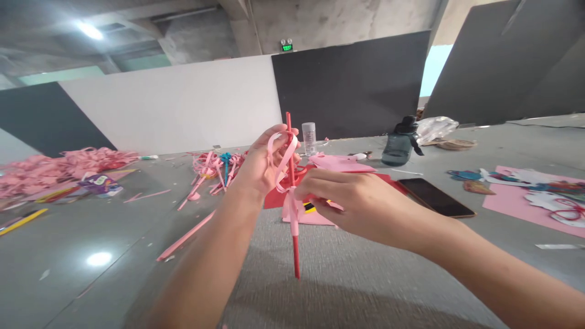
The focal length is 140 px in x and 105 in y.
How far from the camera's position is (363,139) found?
865 millimetres

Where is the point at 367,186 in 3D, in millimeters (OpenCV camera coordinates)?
(70, 26, 131)

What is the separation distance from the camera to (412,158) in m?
0.582

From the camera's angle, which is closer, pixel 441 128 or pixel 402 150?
pixel 402 150

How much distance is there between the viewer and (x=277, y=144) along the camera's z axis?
0.223m

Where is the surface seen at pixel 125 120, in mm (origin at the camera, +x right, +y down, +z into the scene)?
(-1268, -449, 1093)

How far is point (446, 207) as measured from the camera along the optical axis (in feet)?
1.116

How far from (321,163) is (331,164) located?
0.045 meters

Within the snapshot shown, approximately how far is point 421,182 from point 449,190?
6.2 centimetres

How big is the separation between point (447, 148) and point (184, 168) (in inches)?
50.09

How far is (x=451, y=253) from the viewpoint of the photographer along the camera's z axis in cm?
11.4

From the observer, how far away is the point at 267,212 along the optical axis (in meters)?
0.402

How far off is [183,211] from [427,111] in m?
1.235

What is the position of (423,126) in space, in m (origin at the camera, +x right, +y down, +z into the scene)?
(0.605, -0.231, 0.655)

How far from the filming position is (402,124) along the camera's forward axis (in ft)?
1.516

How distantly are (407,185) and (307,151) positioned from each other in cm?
41.1

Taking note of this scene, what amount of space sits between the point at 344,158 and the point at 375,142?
312mm

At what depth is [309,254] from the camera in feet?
0.935

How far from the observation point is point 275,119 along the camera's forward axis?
2.857ft
